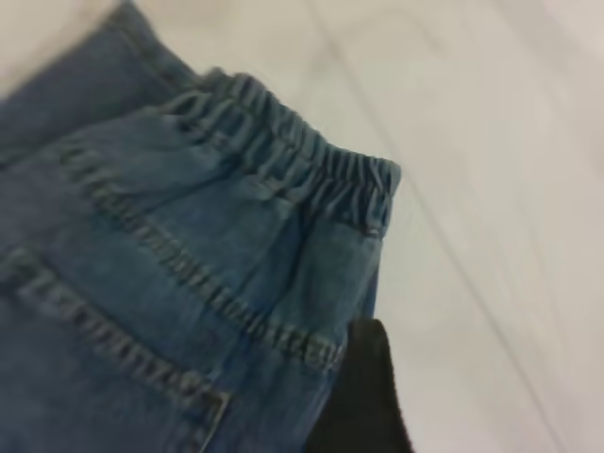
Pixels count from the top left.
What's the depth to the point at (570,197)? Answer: Somewhere near 0.438 meters.
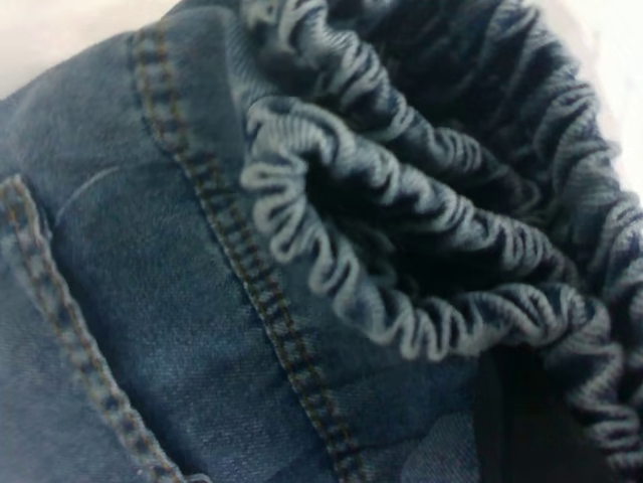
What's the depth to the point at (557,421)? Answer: Somewhere near 0.096 meters.
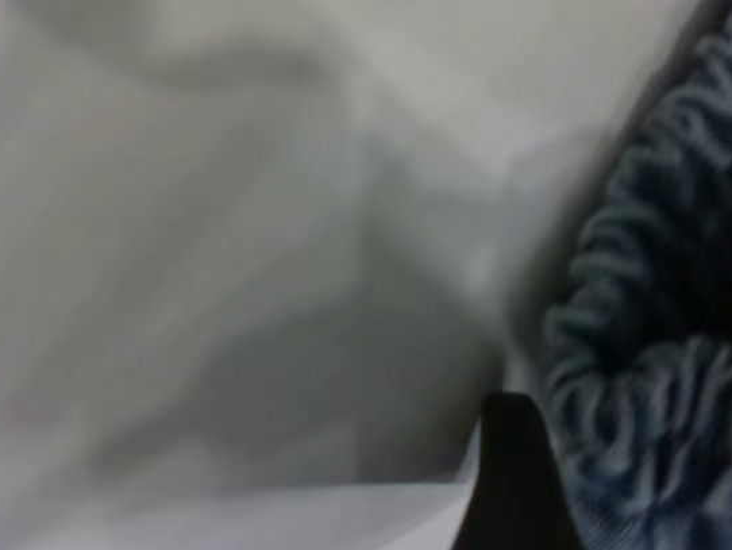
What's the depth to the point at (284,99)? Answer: Somewhere near 0.084 meters.
